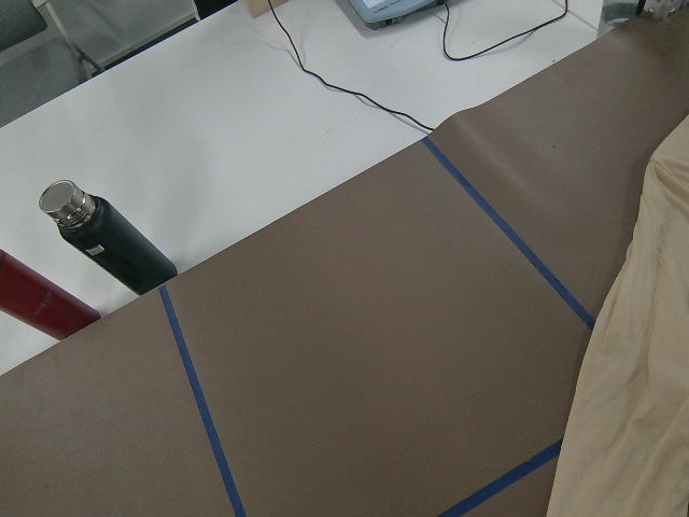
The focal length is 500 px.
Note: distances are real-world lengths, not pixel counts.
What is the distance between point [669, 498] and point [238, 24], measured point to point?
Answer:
~1.090 meters.
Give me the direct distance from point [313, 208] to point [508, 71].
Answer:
~0.449 meters.
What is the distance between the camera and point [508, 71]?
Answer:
~0.850 meters.
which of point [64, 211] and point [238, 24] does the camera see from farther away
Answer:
Point [238, 24].
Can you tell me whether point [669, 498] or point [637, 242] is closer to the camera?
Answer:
Point [669, 498].
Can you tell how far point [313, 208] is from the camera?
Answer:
~0.660 meters.
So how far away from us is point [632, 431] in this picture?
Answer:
~0.454 meters.
